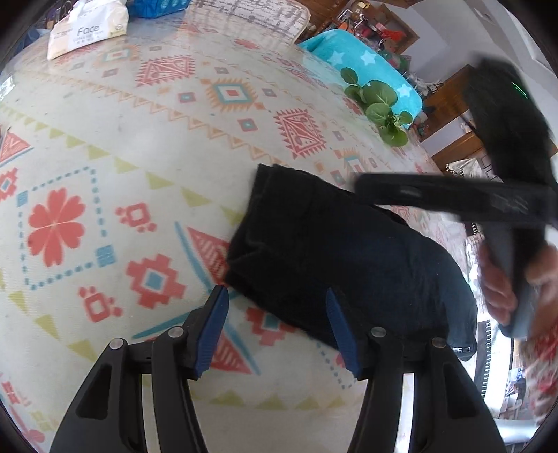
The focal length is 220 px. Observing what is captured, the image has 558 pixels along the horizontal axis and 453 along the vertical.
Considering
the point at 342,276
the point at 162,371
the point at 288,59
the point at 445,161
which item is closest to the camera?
the point at 162,371

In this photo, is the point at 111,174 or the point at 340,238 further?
the point at 340,238

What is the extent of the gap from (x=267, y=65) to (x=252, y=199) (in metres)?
0.280

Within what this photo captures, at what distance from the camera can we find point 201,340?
73 mm

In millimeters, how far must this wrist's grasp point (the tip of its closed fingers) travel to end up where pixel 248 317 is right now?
27

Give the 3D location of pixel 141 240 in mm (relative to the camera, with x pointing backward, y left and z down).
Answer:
(-114, 85, 4)

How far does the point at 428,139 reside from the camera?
2.444 metres

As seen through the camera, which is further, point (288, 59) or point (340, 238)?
point (288, 59)

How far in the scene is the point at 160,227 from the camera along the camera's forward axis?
12.4cm

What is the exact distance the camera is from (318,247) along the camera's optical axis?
0.165 m

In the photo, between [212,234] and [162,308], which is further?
[212,234]

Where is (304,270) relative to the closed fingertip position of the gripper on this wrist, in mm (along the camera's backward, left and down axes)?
(-24, -20, -8)

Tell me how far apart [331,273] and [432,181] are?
10.6cm

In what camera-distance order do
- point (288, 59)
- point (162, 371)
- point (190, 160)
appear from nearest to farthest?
1. point (162, 371)
2. point (190, 160)
3. point (288, 59)

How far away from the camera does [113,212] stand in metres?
0.109

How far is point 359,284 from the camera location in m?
0.178

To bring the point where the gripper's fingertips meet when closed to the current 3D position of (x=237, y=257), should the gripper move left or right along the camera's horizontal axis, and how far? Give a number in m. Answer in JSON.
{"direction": "left", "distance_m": 0.026}

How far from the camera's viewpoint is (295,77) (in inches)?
11.91

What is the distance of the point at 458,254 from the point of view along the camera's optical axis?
432 millimetres

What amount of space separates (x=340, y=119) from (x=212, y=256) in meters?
0.305

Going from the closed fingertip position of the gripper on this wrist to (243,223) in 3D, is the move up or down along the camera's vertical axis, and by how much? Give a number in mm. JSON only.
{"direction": "up", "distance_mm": 42}

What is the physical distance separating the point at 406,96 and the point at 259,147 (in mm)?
723

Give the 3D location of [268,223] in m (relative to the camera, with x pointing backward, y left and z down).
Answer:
(-0.149, 0.006, -0.007)

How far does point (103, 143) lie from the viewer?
0.116 metres

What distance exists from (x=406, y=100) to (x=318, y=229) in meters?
0.749

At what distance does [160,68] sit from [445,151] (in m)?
3.230

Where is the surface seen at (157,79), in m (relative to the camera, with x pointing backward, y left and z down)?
(-0.161, 0.132, -0.169)
